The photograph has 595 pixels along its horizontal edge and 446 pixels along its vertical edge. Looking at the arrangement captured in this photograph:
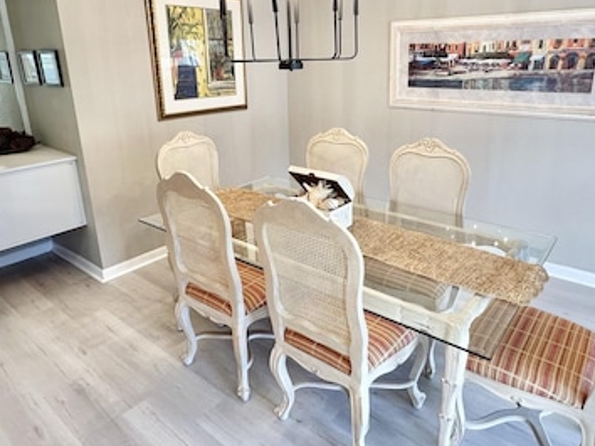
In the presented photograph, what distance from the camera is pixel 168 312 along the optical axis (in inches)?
108

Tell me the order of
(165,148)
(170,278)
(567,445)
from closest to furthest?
(567,445) → (165,148) → (170,278)

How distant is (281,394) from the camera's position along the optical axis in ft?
6.78

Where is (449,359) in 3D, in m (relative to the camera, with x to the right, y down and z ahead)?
(0.52, 0.45, 1.43)

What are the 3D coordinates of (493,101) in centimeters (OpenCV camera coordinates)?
(139, -87, 279)

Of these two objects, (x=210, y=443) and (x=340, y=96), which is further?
(x=340, y=96)

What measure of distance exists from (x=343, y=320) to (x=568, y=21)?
2.37m

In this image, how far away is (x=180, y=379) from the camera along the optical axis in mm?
2191

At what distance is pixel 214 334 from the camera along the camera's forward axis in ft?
7.83

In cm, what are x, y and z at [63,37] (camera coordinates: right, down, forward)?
(-144, -116, 249)

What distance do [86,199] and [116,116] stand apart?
2.01 ft

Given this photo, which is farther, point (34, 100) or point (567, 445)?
point (34, 100)

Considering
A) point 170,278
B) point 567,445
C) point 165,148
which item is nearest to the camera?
point 567,445

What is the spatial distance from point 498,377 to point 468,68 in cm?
220

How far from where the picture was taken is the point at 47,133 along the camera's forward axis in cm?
303

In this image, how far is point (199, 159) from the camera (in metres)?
2.77

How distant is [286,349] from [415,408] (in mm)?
713

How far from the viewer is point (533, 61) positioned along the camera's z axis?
2553mm

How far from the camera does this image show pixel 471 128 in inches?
116

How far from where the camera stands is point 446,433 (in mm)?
1505

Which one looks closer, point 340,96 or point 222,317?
point 222,317

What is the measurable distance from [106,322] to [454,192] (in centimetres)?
223

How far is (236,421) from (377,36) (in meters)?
2.86
